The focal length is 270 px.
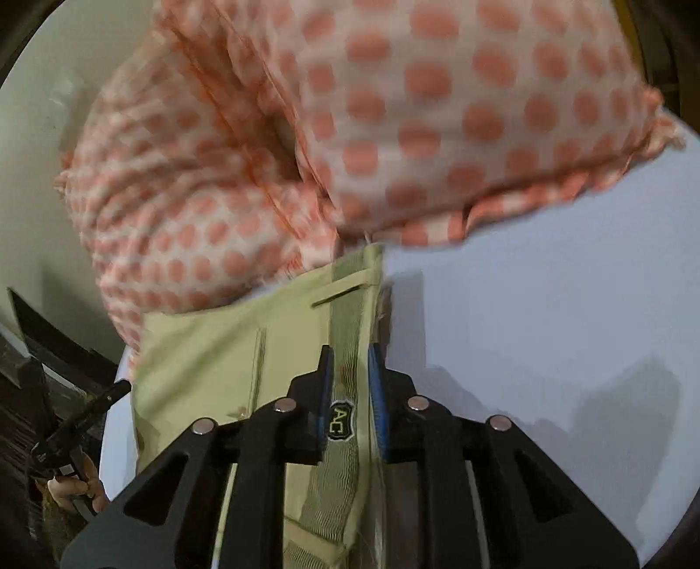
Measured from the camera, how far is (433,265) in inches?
8.00

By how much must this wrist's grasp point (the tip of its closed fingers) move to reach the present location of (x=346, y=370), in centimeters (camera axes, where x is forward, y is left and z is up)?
(3.2, 0.4, -1.7)

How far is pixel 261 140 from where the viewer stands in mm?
321

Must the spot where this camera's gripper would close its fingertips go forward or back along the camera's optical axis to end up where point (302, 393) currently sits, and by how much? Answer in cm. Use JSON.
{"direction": "back", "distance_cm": 4.1}

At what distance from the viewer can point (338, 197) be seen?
22.8cm

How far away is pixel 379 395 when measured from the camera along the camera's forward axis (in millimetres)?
87

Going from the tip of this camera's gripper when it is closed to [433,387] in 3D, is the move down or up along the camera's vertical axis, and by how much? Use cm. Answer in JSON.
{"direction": "down", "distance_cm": 2.6}

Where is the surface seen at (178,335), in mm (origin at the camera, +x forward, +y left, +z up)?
(269, 205, -62)

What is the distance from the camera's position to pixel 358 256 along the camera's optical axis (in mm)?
198

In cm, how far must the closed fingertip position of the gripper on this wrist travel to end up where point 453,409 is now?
6.8

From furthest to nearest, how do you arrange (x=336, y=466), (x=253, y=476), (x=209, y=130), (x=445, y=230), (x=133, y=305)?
1. (x=133, y=305)
2. (x=209, y=130)
3. (x=445, y=230)
4. (x=336, y=466)
5. (x=253, y=476)

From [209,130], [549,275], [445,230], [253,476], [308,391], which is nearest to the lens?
[253,476]

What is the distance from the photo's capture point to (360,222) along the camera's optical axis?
23.4 cm

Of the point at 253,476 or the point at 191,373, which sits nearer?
the point at 253,476

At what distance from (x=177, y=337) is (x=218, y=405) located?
12.0 centimetres

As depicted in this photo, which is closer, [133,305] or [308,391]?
[308,391]

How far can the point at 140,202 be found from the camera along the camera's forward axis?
0.29 metres

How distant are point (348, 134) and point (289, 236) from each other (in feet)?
0.48

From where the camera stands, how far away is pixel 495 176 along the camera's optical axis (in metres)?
0.18

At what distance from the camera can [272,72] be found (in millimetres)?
187

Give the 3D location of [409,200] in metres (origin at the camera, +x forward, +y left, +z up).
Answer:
(0.207, -0.047, 0.068)

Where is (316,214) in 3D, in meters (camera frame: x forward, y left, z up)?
(0.282, 0.037, 0.075)

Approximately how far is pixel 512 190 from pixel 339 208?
15.6 centimetres

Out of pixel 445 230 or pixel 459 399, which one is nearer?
pixel 459 399

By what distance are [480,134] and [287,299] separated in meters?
0.20

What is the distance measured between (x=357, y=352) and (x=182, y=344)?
8.79 inches

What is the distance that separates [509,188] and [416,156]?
8.7 cm
